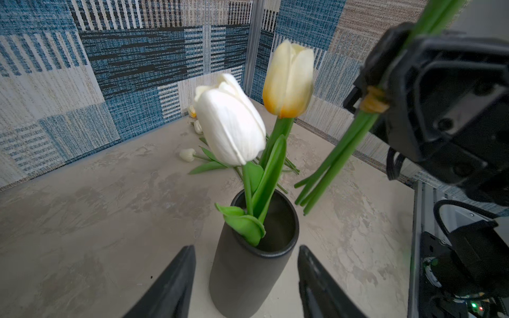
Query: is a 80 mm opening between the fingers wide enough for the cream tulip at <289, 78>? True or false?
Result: True.
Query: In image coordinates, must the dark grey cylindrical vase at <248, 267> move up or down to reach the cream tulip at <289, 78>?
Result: Up.
